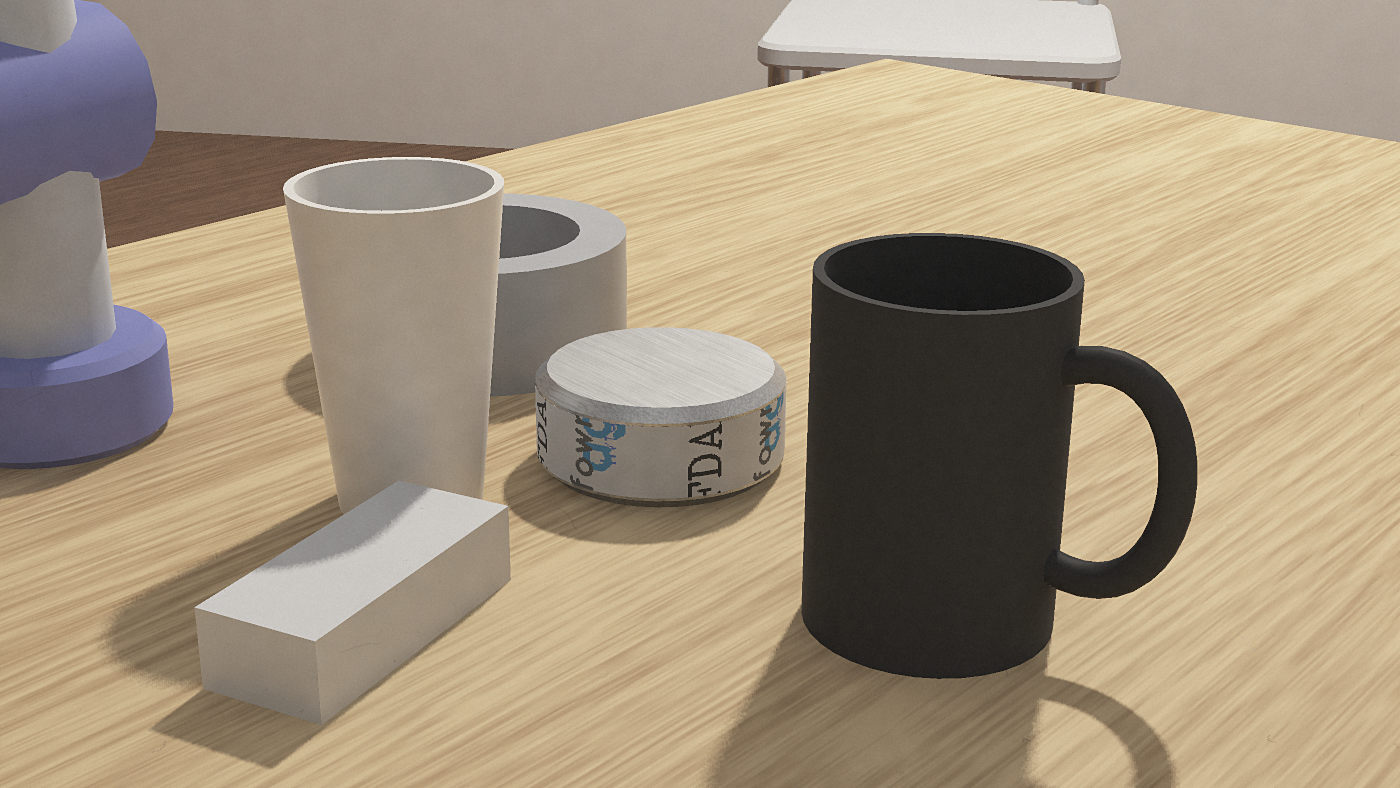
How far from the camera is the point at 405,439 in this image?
1.834 ft

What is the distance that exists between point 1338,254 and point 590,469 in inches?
17.46

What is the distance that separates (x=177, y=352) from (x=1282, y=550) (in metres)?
0.424

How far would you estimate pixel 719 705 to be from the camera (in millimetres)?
477

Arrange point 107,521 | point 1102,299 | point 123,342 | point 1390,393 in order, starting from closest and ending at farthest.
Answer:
point 107,521 < point 123,342 < point 1390,393 < point 1102,299

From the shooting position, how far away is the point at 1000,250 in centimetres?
51.3

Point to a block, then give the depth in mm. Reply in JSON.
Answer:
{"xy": [352, 600], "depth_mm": 478}

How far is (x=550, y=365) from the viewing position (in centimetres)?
61.2

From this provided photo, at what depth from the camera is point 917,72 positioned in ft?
4.108

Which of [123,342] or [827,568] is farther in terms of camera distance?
[123,342]

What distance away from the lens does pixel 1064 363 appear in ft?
1.549

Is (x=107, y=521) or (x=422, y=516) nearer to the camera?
(x=422, y=516)

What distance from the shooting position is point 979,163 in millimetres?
1017

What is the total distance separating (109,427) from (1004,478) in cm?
31.6

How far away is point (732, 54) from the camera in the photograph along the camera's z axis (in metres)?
3.469

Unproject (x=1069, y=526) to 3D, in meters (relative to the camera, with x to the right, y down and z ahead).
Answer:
(0.118, 0.042, 0.580)

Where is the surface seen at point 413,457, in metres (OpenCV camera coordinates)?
(-0.089, 0.020, 0.562)

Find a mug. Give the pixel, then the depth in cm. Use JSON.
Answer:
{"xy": [960, 453], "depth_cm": 46.7}

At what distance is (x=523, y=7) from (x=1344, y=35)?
152.2 cm
